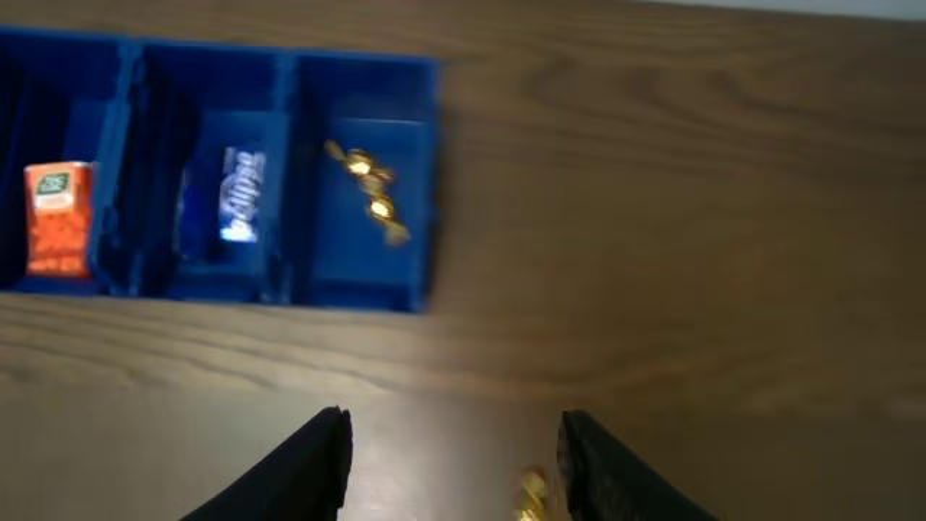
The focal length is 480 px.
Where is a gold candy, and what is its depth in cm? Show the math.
Location: (374, 175)
Edges: (352, 149), (408, 236)
Apparent size = sqrt((408 - 352)^2 + (236 - 149)^2) = 103 px
Real size ≈ 8.4 cm
Distance = focal length * real size / apparent size = 480 * 8.4 / 103 = 39.1 cm
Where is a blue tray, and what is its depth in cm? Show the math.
Location: (136, 106)
Edges: (209, 300), (221, 45)
Apparent size = sqrt((221 - 209)^2 + (300 - 45)^2) = 255 px
Real size ≈ 17.0 cm
Distance = focal length * real size / apparent size = 480 * 17.0 / 255 = 32.0 cm
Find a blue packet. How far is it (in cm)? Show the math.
Location: (242, 168)
Edges: (234, 242), (245, 148)
Apparent size = sqrt((245 - 234)^2 + (242 - 148)^2) = 95 px
Real size ≈ 7.0 cm
Distance = focal length * real size / apparent size = 480 * 7.0 / 95 = 35.4 cm
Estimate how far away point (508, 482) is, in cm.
34.6
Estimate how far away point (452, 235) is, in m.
0.376
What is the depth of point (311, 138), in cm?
33.9
